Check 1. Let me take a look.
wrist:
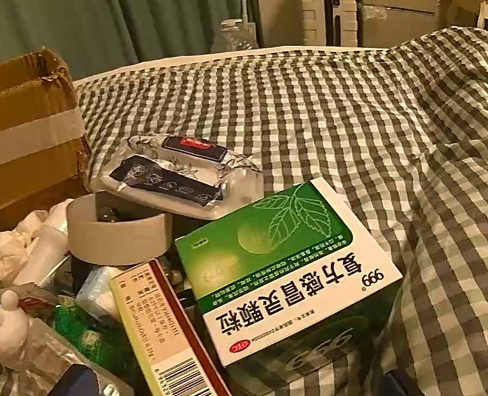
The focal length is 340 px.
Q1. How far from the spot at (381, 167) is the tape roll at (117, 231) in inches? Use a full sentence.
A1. Measured point to point, the tape roll at (117, 231) and the spot at (381, 167) are 9.4 inches apart.

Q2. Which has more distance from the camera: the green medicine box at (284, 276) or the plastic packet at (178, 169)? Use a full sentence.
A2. Of the plastic packet at (178, 169) and the green medicine box at (284, 276), the one with the larger depth is the plastic packet.

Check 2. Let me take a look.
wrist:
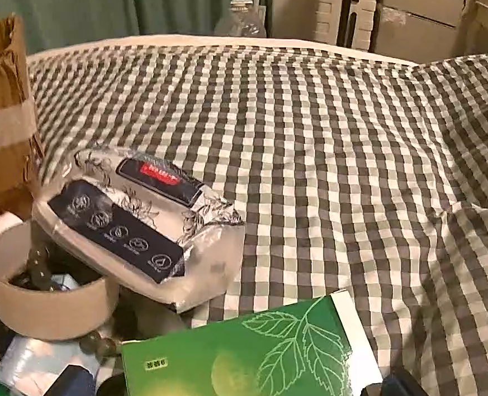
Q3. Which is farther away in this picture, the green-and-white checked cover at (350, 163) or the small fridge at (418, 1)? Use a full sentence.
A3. Of the green-and-white checked cover at (350, 163) and the small fridge at (418, 1), the one farther from the camera is the small fridge.

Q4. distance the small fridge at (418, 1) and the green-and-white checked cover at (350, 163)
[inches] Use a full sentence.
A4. The distance separating the small fridge at (418, 1) and the green-and-white checked cover at (350, 163) is roughly 59.3 inches.

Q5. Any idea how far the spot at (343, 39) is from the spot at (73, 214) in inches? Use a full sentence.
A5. The distance from the spot at (343, 39) to the spot at (73, 214) is 63.6 inches.

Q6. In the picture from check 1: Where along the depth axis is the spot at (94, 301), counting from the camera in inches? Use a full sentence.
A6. The range from the camera to the spot at (94, 301) is 7.5 inches.

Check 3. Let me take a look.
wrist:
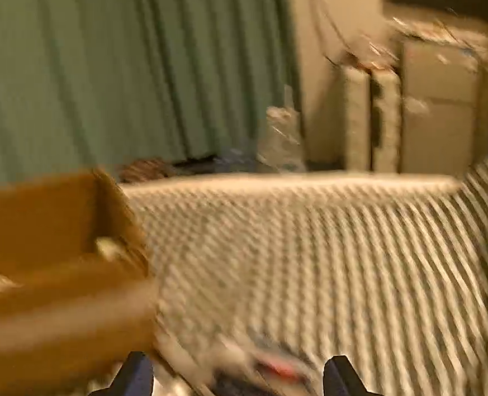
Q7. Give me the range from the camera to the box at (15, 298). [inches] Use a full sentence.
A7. By my estimate, the box at (15, 298) is 8.3 inches from the camera.

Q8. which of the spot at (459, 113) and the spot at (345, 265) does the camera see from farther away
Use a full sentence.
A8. Ranking the spot at (459, 113) and the spot at (345, 265) by depth, the farther comes out as the spot at (459, 113).

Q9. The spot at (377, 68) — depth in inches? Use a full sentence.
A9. The depth of the spot at (377, 68) is 58.9 inches.

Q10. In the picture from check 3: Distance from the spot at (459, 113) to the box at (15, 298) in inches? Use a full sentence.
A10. The Euclidean distance from the box at (15, 298) to the spot at (459, 113) measures 73.5 inches.

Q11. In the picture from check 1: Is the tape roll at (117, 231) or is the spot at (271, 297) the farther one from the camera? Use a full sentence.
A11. Seen from the camera, of the tape roll at (117, 231) and the spot at (271, 297) the further one is the tape roll at (117, 231).

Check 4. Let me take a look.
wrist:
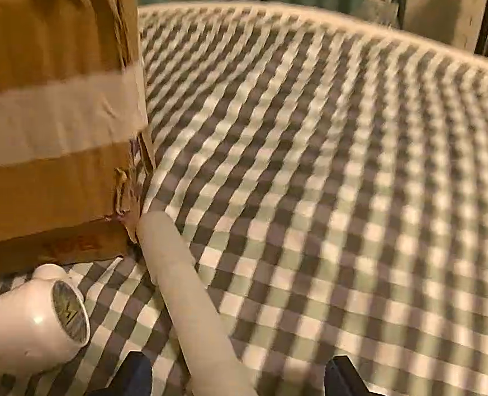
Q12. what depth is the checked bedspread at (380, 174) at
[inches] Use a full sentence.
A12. From the lens, the checked bedspread at (380, 174) is about 7.6 inches away.

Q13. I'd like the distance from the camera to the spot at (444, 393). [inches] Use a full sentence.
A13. The distance between the lens and the spot at (444, 393) is 4.5 inches.

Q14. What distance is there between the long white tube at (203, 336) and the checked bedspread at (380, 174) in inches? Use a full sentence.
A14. The distance from the long white tube at (203, 336) to the checked bedspread at (380, 174) is 5.3 inches.

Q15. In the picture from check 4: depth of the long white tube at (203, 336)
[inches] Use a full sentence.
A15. The distance from the camera to the long white tube at (203, 336) is 5.1 inches.

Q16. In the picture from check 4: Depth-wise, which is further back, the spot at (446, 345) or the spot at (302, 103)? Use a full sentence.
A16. Ranking the spot at (446, 345) and the spot at (302, 103) by depth, the farther comes out as the spot at (302, 103).

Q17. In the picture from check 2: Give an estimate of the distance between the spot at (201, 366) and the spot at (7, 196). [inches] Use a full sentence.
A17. A string stretched from the spot at (201, 366) to the spot at (7, 196) would measure 8.9 inches.

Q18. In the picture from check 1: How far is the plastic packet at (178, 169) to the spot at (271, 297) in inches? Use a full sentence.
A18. The distance separating the plastic packet at (178, 169) and the spot at (271, 297) is roughly 5.6 inches.

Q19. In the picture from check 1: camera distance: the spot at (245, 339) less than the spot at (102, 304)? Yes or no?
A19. yes

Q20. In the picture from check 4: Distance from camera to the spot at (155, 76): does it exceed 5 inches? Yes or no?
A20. yes

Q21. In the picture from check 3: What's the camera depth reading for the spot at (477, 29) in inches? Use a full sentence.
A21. By my estimate, the spot at (477, 29) is 59.0 inches from the camera.

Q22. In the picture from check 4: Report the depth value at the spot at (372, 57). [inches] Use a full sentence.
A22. The spot at (372, 57) sits 11.2 inches from the camera.

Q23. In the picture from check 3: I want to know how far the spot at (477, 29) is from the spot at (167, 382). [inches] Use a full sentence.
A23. The real-world distance between the spot at (477, 29) and the spot at (167, 382) is approximately 87.7 inches.

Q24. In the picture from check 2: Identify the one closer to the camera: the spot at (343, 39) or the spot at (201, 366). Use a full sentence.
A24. The spot at (343, 39) and the spot at (201, 366) differ in depth, and the closer of them is the spot at (201, 366).

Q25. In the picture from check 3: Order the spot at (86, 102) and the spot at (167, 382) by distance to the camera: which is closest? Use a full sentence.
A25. Of the spot at (86, 102) and the spot at (167, 382), the camera is closer to the spot at (167, 382).

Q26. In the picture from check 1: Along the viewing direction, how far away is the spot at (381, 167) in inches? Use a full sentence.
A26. The depth at the spot at (381, 167) is 12.2 inches.

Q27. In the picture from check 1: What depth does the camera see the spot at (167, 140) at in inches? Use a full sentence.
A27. The camera sees the spot at (167, 140) at a depth of 10.3 inches.

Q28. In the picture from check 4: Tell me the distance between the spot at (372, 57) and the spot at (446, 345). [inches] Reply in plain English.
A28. Straight-line distance, the spot at (372, 57) to the spot at (446, 345): 9.9 inches.

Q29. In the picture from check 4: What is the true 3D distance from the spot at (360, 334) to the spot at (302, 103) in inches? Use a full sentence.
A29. The distance from the spot at (360, 334) to the spot at (302, 103) is 6.6 inches.

